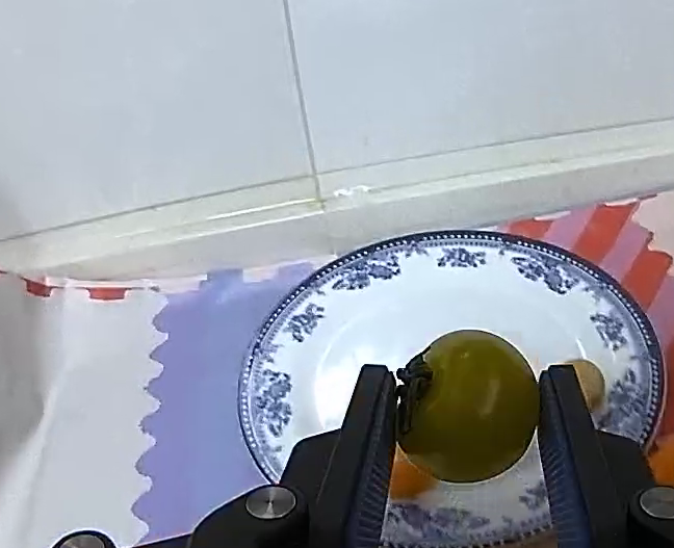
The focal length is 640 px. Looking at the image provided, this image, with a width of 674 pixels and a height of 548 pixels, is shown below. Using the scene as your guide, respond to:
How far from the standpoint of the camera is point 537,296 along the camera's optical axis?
0.349 metres

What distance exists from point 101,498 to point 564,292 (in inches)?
10.85

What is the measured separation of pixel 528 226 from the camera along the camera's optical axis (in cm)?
39.6

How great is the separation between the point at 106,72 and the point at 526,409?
317 mm

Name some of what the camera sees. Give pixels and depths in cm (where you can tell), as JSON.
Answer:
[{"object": "small pale fruit", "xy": [586, 376]}, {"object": "dark green fruit", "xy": [468, 419], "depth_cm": 10.9}]

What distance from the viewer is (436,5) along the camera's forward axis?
0.331 metres

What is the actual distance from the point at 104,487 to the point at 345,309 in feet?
0.559

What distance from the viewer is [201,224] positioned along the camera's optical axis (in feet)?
1.313

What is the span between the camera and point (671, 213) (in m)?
0.385

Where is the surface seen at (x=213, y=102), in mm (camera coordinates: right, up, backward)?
(-74, 97, -359)

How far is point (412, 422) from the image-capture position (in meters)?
0.113

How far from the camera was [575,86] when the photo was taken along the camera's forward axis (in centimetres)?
36.6

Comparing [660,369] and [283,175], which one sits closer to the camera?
[660,369]

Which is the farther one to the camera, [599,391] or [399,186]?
[399,186]

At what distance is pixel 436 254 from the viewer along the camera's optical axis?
1.273 feet

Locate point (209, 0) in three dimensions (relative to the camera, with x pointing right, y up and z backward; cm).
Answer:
(-7.4, 14.5, -32.1)

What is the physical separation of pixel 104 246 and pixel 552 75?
0.305 m

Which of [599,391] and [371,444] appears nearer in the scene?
[371,444]
